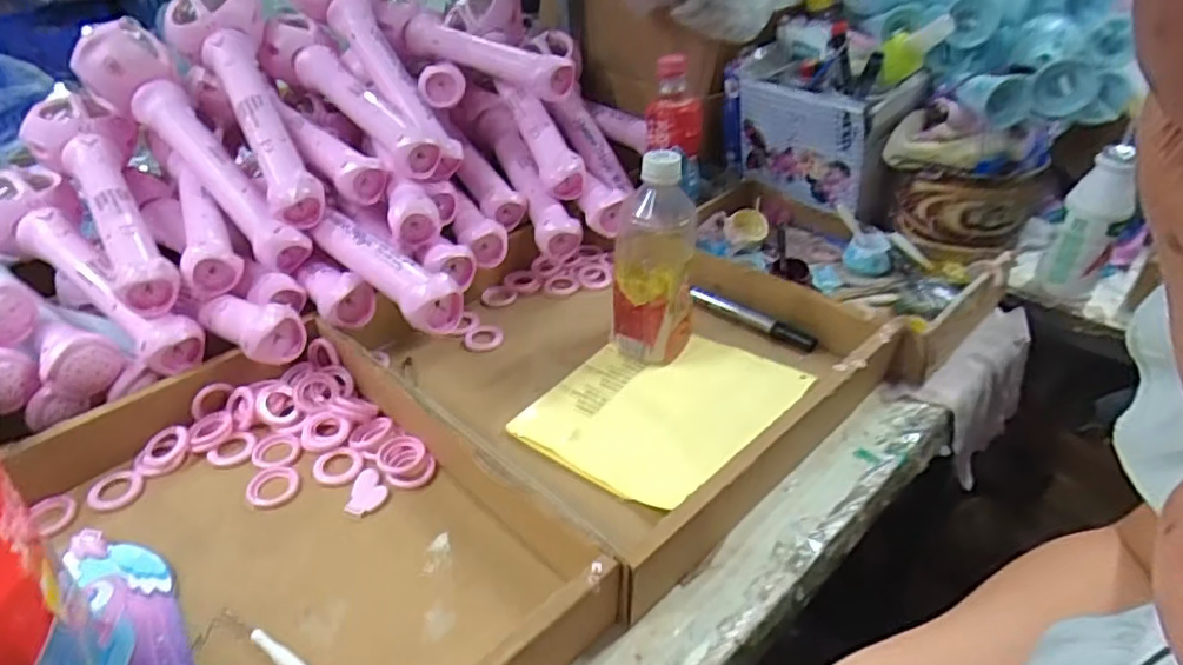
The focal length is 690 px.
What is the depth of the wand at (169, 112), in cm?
67.0
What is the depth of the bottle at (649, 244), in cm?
60.0
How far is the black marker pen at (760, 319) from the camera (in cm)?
66.2
